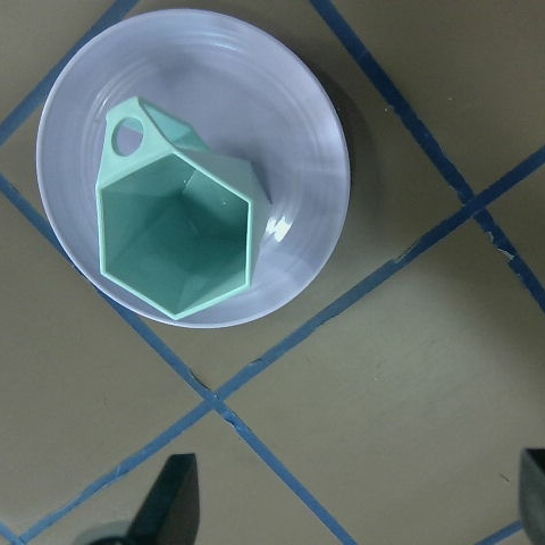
Along the gripper's pointing direction, how far is the fingertip plane from the plate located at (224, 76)? In mm, please.
Answer:
~191 millimetres
How much higher or lower than the tool line is the plate, as seen by the wrist camera? In mm, please.
Answer:
162 millimetres up
Tell me the sideways distance I'd have to cover to line up with the plate. In mm, please.
Answer:
71 millimetres left
